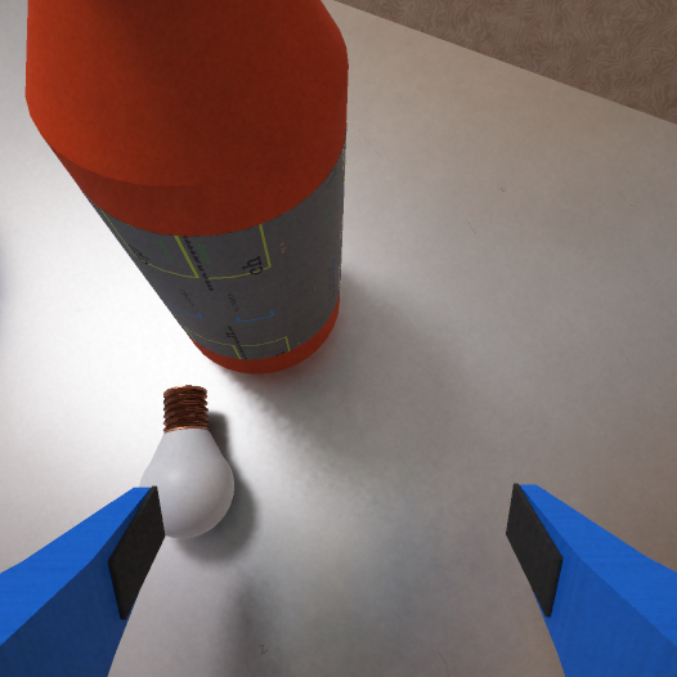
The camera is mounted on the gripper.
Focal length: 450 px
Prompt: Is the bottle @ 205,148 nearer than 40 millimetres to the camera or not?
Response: Nope.

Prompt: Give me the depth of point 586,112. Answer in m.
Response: 0.217

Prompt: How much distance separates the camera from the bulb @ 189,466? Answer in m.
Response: 0.124

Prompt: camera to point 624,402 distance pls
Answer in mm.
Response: 160

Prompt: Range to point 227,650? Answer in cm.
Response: 12.9

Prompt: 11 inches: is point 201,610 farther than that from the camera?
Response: Nope.

